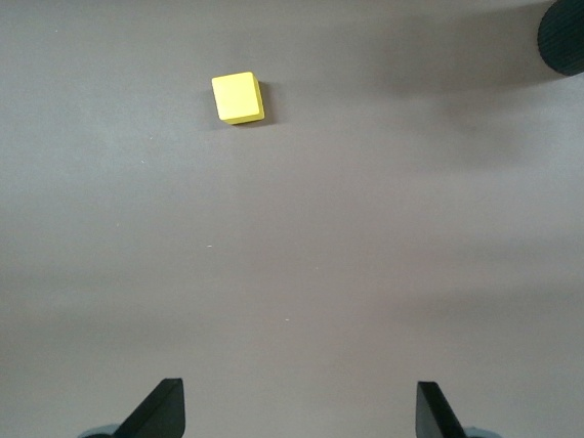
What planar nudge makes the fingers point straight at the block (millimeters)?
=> 97 mm left / 199 mm up.
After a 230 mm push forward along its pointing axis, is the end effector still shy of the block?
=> Yep.
